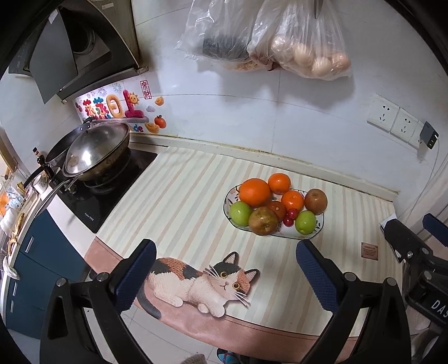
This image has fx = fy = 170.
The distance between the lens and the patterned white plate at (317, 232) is 38.3 centimeters.
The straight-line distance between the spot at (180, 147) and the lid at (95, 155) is 34.6 centimeters.
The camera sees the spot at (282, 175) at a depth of 43.8 centimeters.
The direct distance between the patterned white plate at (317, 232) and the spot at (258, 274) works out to 18.2 centimeters.
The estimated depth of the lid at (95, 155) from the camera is 43.5 centimeters.
